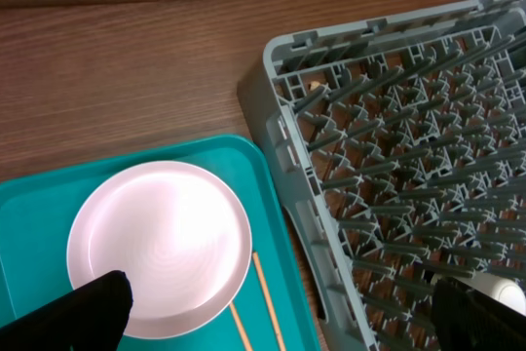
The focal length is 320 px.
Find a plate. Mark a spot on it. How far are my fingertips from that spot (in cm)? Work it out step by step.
Where the fingertips would meet: at (279, 288), depth ≈ 9.5 cm
Plate: at (161, 229), depth ≈ 35.2 cm
Forward = object depth - fingertip depth = 35.2 - 9.5 = 25.7 cm
Right of the fingertips ≈ -13.4 cm
Down from the fingertips ≈ 2.6 cm
Straight-line distance = sqrt(forward^2 + right^2 + down^2) = sqrt(25.7^2 + (-13.4)^2 + 2.6^2) = 29.1 cm
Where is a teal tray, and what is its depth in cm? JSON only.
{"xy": [22, 214], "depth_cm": 31.5}
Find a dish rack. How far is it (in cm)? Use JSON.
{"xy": [410, 127], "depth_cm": 46.6}
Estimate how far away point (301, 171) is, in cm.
31.7
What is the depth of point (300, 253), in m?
0.399
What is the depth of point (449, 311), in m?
0.086
